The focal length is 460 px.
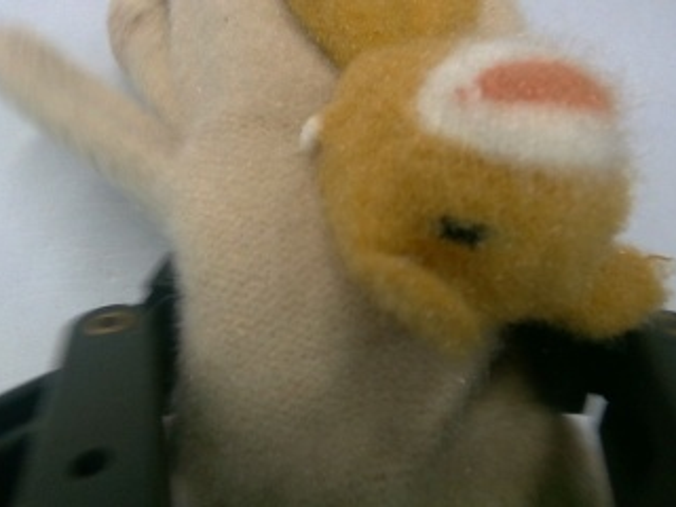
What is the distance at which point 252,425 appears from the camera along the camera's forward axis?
0.07 m

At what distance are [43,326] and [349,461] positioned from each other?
8.0cm

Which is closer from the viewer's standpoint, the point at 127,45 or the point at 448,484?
the point at 448,484

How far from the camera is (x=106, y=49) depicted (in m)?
0.10

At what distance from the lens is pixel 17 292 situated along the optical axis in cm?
10.7

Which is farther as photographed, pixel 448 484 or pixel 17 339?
pixel 17 339

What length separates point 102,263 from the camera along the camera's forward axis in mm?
110

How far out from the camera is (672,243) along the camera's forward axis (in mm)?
115

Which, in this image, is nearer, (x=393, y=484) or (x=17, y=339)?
(x=393, y=484)

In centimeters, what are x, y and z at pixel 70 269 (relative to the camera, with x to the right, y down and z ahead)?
(-6.4, 0.4, 10.9)

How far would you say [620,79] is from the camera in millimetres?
123

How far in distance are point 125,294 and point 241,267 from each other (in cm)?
4.9

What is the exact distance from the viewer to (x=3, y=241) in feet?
0.36

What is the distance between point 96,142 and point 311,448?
0.07 m

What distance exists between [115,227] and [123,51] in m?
0.04

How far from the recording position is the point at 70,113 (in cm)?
9.4

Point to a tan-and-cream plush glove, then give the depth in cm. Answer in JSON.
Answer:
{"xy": [309, 275], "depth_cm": 7.3}

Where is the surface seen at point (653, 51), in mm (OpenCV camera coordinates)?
(86, -55, 125)
